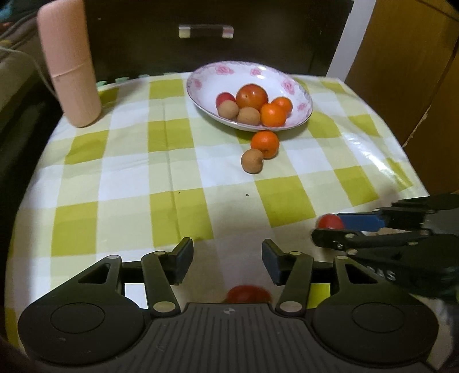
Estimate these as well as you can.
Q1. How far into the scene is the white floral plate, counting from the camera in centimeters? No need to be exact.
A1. 31cm

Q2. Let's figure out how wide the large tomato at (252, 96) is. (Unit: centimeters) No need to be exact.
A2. 4cm

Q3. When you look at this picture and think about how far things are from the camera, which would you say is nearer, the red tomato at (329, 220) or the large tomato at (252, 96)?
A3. The red tomato

